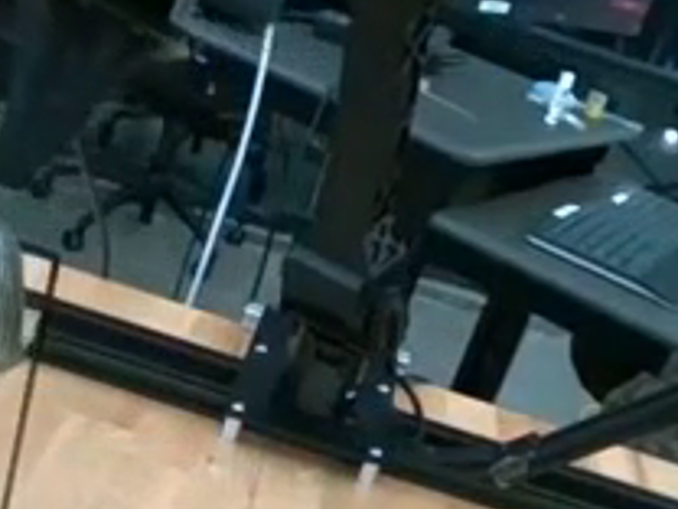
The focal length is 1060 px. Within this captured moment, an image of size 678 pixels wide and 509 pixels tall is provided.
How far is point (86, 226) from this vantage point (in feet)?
10.333

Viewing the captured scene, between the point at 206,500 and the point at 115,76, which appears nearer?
the point at 115,76

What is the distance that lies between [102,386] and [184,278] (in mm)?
2237

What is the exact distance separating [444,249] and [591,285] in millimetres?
168

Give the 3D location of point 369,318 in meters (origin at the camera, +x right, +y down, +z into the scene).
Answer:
(0.021, 0.046, 0.746)

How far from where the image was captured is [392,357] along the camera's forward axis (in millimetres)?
809

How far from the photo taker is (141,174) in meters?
3.396

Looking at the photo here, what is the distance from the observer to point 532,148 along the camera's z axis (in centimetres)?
135.7

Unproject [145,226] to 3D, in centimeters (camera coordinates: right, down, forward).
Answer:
(-60.1, -8.0, 326.1)

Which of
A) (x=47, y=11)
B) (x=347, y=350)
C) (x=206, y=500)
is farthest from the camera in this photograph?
(x=347, y=350)

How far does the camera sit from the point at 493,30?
131.5 centimetres

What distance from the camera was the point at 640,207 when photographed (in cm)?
148.1

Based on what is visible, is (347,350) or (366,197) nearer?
(366,197)

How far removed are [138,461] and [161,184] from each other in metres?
2.719

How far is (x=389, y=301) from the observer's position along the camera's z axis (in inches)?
29.44

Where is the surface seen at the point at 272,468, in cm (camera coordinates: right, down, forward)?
(-4.9, 15.4, 74.6)

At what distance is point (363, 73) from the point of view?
0.656m

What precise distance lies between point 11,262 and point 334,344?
0.384m

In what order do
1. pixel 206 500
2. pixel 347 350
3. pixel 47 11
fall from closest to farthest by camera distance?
1. pixel 47 11
2. pixel 206 500
3. pixel 347 350

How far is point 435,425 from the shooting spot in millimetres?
846

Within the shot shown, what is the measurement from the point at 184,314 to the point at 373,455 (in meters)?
0.236

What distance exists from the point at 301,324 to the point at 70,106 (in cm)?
41.1
